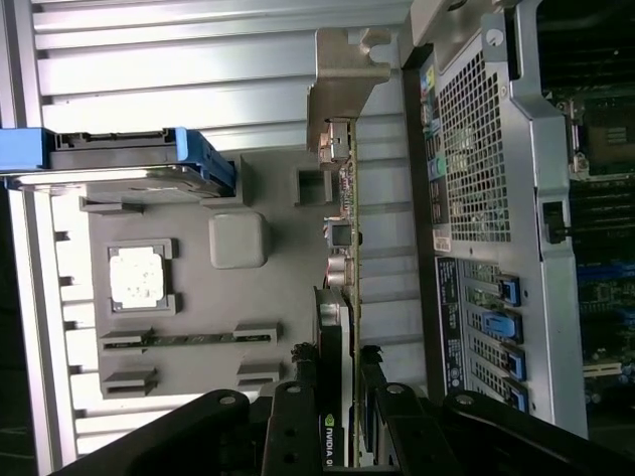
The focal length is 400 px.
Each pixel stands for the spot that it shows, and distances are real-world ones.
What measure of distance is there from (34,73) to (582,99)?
1.560 ft

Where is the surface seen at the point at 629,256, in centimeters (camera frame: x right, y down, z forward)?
(27.1, 1.6, 34.2)

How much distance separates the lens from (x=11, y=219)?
344mm

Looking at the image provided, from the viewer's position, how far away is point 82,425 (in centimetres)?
35.0

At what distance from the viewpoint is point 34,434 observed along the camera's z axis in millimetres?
356

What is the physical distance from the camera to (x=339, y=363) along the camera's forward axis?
14.2 cm

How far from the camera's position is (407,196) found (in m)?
0.353

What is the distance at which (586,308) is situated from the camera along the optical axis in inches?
13.46

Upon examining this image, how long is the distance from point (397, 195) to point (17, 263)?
13.46 inches

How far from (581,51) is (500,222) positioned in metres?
0.223

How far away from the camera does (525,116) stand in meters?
0.190

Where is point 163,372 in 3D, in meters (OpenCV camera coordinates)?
(-0.135, 0.118, 0.344)

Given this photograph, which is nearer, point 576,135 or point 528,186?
point 528,186

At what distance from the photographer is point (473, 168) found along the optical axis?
0.254m

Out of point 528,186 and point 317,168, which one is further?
point 317,168

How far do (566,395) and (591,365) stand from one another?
7.20 inches

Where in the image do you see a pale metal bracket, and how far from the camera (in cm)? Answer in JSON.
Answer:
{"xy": [347, 72], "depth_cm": 12.2}

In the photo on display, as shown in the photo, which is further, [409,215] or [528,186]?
[409,215]
